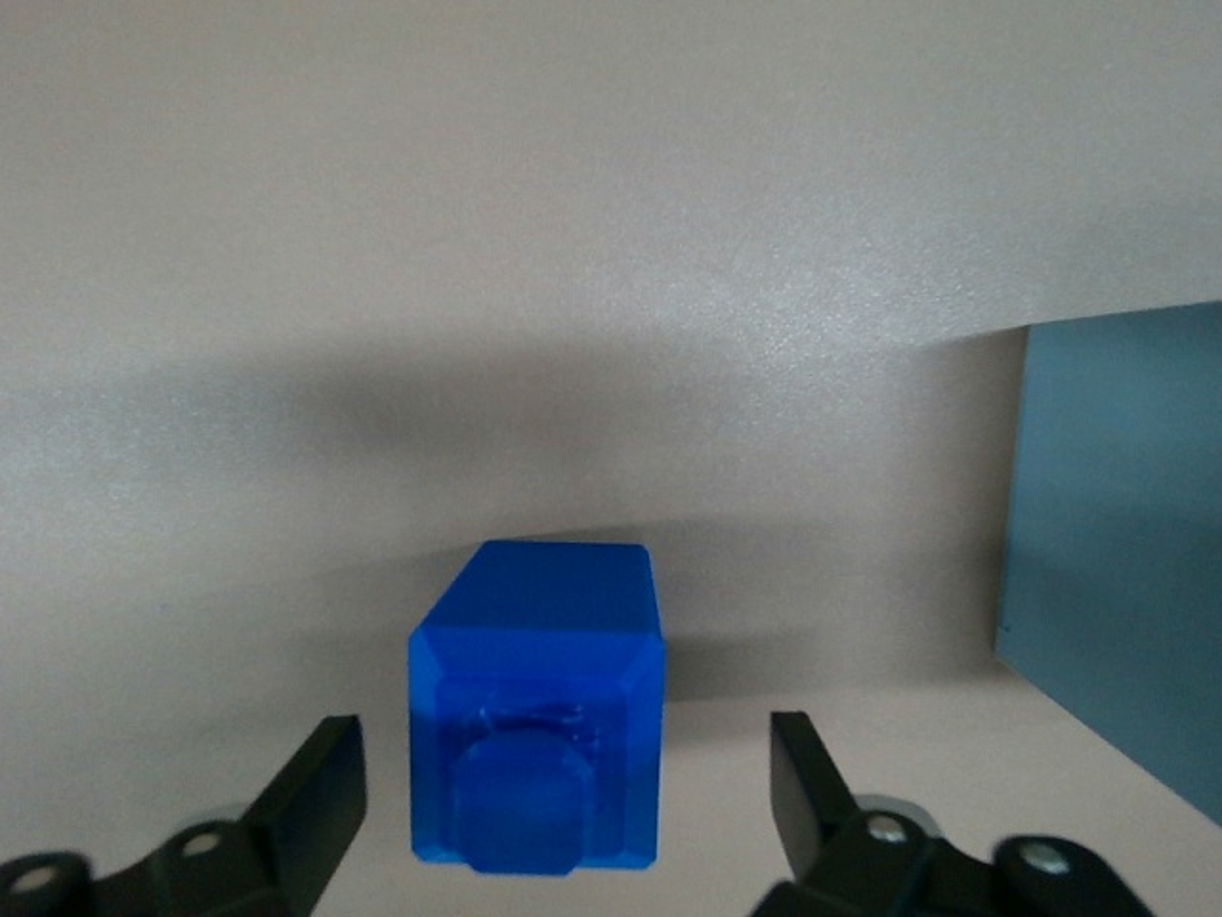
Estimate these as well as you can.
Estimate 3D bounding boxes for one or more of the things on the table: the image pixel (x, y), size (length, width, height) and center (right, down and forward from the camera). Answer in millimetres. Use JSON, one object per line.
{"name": "blue plastic block", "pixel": [537, 679], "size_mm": [43, 43, 84], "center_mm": [-13, 46, 159]}

